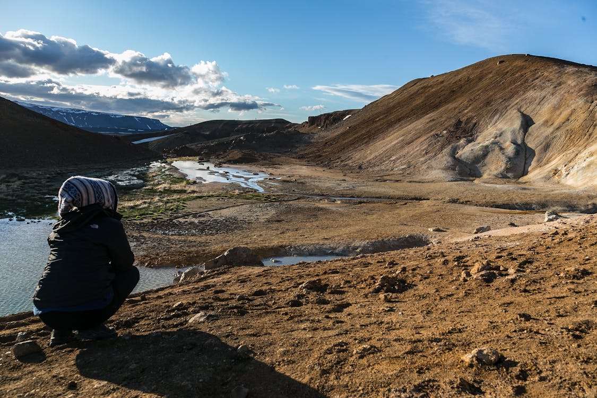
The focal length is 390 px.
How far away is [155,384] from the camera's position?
3.44 meters

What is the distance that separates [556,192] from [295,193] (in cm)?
1802

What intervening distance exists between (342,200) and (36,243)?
60.2ft

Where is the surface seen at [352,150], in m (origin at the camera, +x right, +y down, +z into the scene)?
(7.62, -6.83, 55.03)

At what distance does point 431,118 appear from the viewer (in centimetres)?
5056

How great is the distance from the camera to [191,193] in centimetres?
2720

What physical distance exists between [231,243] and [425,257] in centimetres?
780

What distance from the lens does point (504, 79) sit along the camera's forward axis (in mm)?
49594

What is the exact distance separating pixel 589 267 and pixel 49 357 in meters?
6.91

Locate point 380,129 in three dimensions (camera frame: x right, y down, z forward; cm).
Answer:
(1212, -1027, 5741)

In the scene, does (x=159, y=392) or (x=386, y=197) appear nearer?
(x=159, y=392)

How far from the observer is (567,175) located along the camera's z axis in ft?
98.0

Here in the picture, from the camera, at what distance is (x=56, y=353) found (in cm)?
413

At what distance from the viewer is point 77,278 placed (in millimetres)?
3986

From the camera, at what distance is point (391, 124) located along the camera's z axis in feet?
187

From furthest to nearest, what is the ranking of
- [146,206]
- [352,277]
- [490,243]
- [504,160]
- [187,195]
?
[504,160] > [187,195] > [146,206] > [490,243] > [352,277]

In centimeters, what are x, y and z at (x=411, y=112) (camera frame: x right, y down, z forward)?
(1671, -1281, 5750)

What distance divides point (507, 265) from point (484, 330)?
287 centimetres

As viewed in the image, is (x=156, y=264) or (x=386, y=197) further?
(x=386, y=197)

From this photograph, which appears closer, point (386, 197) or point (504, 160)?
point (386, 197)

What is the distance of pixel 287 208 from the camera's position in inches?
829

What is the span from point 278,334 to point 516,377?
2.41 meters

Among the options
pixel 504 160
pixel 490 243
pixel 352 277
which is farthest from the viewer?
pixel 504 160
